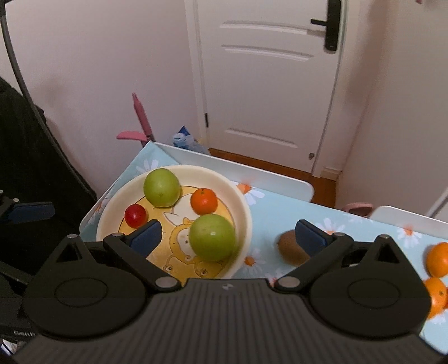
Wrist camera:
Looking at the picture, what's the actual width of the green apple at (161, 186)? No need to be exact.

5 centimeters

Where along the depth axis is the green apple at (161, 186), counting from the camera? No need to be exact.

26 centimeters

